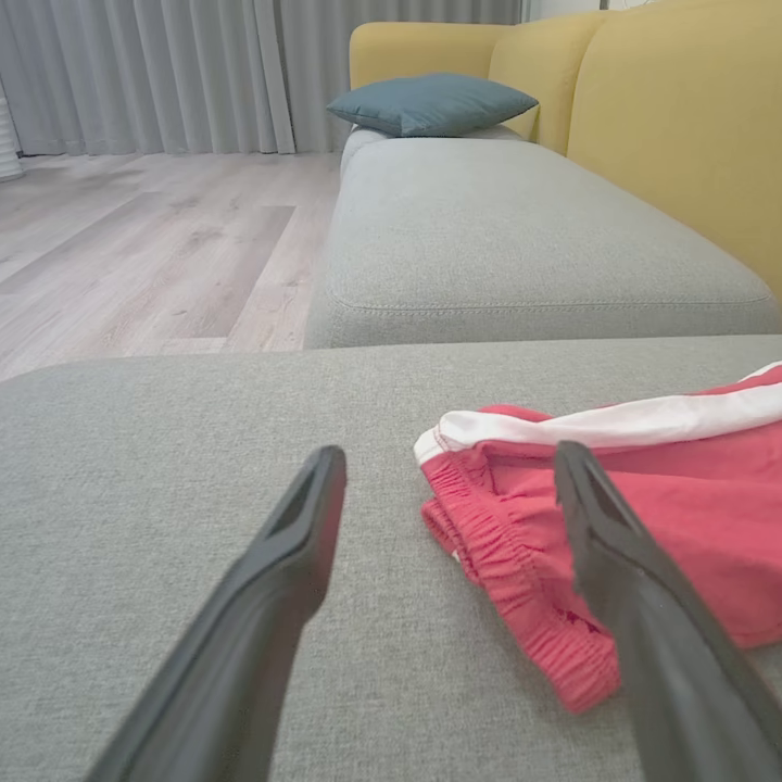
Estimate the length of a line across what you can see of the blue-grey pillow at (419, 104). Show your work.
Actual span ≈ 63.9 cm
Opposite edges: (329, 104), (535, 104)
Span in the image = 535 - 329 = 206 px
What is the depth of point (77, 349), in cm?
113.6
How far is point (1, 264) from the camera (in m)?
1.567
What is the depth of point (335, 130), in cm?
327.1
